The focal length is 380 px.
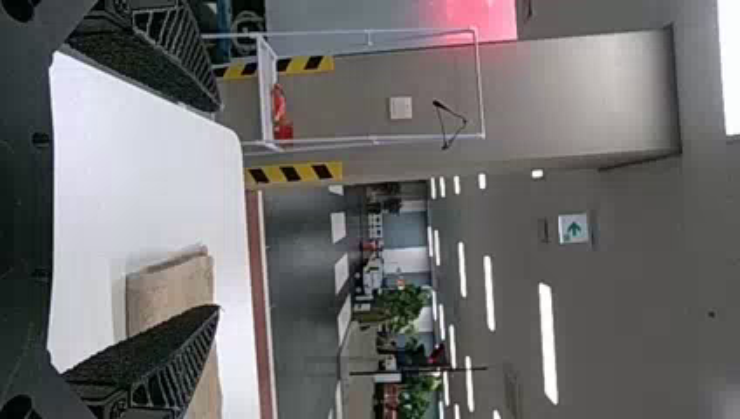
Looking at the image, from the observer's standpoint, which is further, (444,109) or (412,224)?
(412,224)

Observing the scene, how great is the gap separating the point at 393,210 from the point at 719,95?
9.718m

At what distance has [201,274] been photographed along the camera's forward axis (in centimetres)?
47.3

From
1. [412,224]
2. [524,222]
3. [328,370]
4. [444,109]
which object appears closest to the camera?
[444,109]

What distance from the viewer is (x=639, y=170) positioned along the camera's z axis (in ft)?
8.006

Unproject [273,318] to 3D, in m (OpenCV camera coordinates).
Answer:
(-0.850, 0.969, 3.303)

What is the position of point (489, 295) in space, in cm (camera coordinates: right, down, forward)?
(205.7, 152.0, 651.4)

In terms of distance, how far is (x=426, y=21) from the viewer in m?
2.289

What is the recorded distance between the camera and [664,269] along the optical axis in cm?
228.4

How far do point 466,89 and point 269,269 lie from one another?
2.211 meters

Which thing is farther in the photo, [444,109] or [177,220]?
[444,109]

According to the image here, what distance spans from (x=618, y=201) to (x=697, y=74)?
993mm

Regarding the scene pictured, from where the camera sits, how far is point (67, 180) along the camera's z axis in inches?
12.47

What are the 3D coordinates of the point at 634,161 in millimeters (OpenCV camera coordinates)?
(1687, -297, 2393)

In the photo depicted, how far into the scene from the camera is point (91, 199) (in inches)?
13.46

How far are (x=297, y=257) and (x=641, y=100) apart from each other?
11.332 ft

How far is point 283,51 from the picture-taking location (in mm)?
2282

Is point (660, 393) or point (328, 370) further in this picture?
point (328, 370)

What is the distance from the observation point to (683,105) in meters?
2.045

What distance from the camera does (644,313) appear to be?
8.197 feet

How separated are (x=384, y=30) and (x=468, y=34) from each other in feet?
1.695

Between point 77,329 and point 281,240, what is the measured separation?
3485 millimetres

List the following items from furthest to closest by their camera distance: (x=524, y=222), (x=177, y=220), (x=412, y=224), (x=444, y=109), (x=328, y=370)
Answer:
1. (x=412, y=224)
2. (x=328, y=370)
3. (x=524, y=222)
4. (x=444, y=109)
5. (x=177, y=220)
